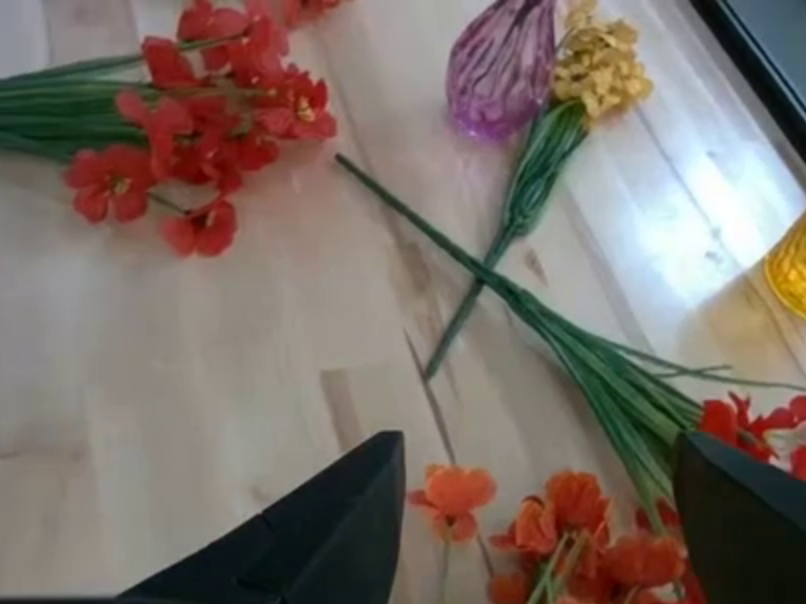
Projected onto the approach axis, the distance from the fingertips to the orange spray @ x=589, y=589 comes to 9.4 cm.
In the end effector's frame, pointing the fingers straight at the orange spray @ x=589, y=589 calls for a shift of 2.3 cm right and 10.6 cm down.
